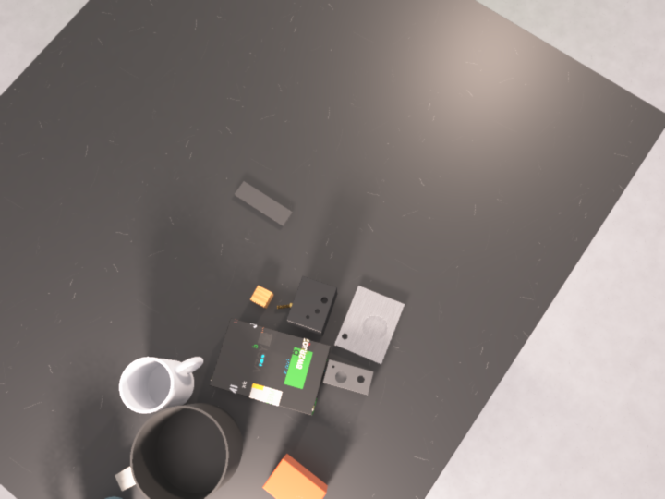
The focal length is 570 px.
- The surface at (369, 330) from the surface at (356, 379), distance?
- 0.090 m
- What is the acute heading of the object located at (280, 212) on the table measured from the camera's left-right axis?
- 33 degrees
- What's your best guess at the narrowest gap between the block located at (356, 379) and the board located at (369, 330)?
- 0.017 m
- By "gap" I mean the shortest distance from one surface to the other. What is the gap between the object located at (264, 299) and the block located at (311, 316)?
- 0.044 m
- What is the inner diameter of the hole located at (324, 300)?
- 0.011 m
